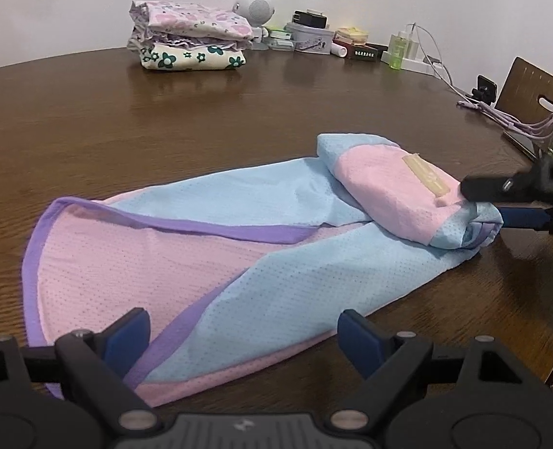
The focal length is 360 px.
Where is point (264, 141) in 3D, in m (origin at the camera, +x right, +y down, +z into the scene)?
(-0.011, -0.079, 0.336)

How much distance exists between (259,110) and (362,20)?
0.706m

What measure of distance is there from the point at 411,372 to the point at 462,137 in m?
0.511

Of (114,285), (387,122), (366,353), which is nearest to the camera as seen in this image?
(366,353)

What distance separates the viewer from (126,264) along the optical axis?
0.609ft

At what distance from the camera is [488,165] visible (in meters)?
0.424

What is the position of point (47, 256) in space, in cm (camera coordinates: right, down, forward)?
(-13.0, 1.8, 17.4)

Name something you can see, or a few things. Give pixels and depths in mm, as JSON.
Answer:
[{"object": "small yellowish label", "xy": [425, 175], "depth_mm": 257}, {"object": "brown wooden table", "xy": [52, 132], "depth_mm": 294}]

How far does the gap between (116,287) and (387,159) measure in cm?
21.2

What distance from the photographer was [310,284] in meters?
0.187

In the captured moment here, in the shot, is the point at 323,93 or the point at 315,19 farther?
the point at 315,19

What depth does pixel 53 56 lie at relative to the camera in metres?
0.555

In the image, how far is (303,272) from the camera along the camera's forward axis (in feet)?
0.623

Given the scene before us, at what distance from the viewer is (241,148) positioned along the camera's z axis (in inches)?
12.48

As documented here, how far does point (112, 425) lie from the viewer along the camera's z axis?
54mm

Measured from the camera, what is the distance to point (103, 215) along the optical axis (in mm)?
209

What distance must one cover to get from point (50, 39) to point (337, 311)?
71.1cm

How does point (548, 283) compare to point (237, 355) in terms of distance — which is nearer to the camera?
point (237, 355)
